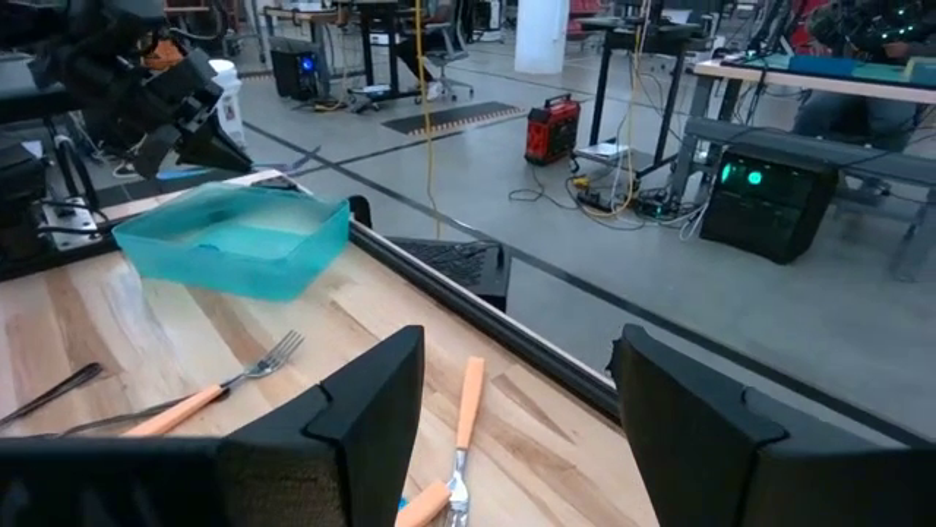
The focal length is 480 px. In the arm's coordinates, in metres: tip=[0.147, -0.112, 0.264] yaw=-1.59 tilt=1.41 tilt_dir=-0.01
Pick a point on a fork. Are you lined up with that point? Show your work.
Fork: pixel (170, 416)
Where the gripper would land if it went straight down: below the picture
Error right in the picture ≈ -0.284 m
Error up in the picture ≈ 0.211 m
Picture right, in the arm's axes = (cos(yaw), sin(yaw)) = (cos(-1.59), sin(-1.59)) = (-0.019, -1.000)
Picture up, in the arm's axes = (-sin(yaw), cos(yaw)) = (1.000, -0.019)
Move = error right × picture right + error up × picture up = -0.284 × (-0.019, -1.000) + 0.211 × (1.000, -0.019) = (0.216, 0.280) m
New position = tip + move = (0.147, -0.112) + (0.216, 0.280) = (0.363, 0.168) m
Length of the move = √(0.216² + 0.280²) = 0.354 m
Lined up (within 0.02 m)? 0.354 ≥ 0.02, so no
